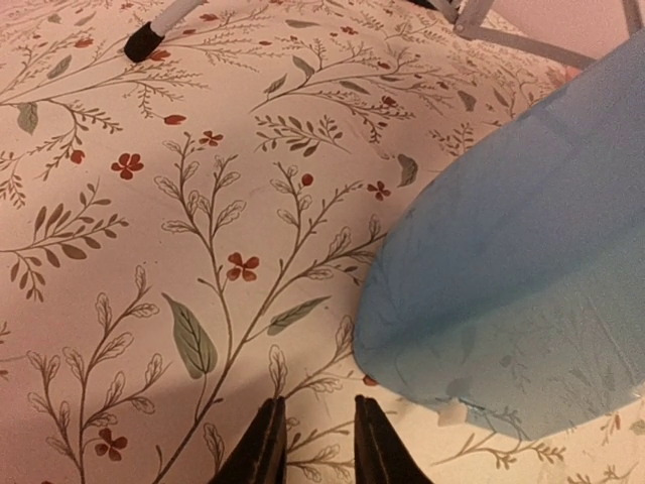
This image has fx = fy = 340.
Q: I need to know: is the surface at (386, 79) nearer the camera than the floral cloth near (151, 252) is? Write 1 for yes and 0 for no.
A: 0
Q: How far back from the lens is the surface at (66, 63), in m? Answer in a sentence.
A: The surface at (66, 63) is at a depth of 0.178 m.
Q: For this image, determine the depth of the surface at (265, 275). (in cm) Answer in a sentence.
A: In camera coordinates, the surface at (265, 275) has a depth of 13.9 cm.
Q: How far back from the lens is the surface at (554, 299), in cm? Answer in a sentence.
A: Seen from the camera, the surface at (554, 299) lies at a depth of 6.3 cm.
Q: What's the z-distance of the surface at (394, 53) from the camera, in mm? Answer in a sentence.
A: The camera sees the surface at (394, 53) at a depth of 274 mm.
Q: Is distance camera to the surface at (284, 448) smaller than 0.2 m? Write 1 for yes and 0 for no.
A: 1
